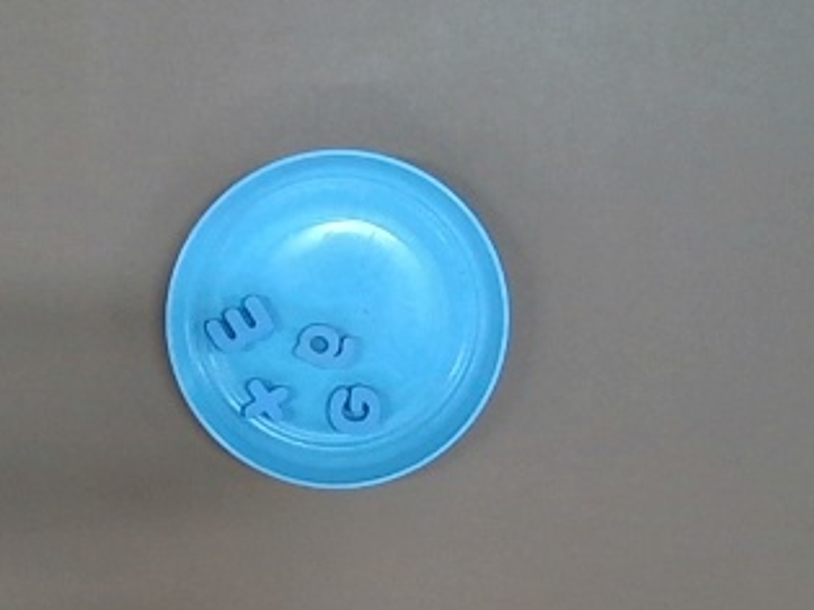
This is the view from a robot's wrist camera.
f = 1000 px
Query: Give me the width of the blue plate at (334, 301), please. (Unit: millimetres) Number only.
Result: 197
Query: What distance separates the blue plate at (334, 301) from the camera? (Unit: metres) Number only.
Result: 0.596
